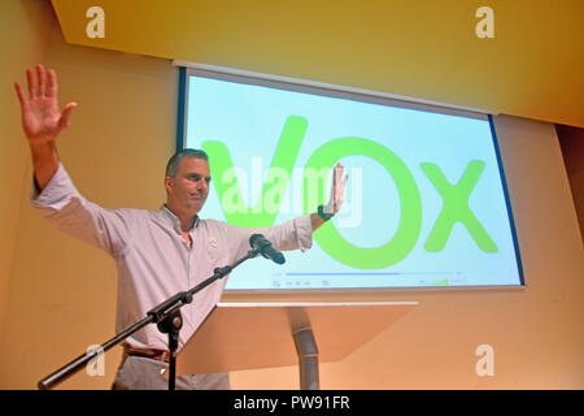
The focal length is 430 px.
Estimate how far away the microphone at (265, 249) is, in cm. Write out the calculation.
Edges: (250, 236), (281, 264)
Actual size across the view: about 13.6 cm
Size in the image = sqrt((281 - 250)^2 + (264 - 236)^2) = 42 px
Distance from the camera = focal length * actual size / size in the image = 430 * 13.6 / 42 = 139.2 cm
